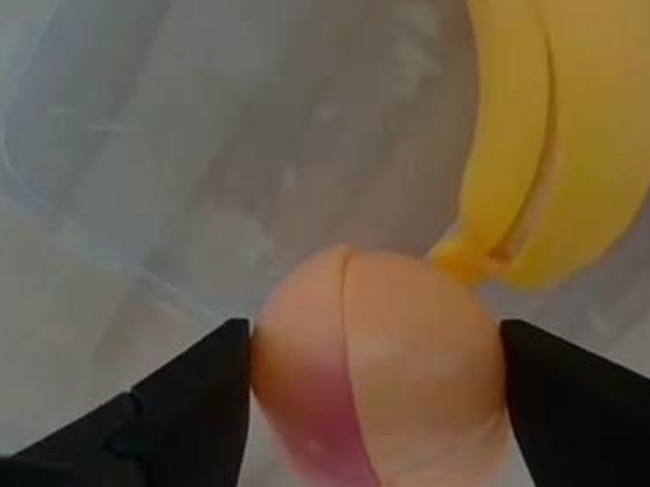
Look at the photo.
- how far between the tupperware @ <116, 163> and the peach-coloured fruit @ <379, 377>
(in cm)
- 7.6 centimeters
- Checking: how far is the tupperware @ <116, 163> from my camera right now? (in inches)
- 4.9 inches
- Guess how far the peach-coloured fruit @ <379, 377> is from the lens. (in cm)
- 9.0 centimeters
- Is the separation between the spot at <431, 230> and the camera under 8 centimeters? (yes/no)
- no
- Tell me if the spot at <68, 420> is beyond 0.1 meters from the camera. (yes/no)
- yes
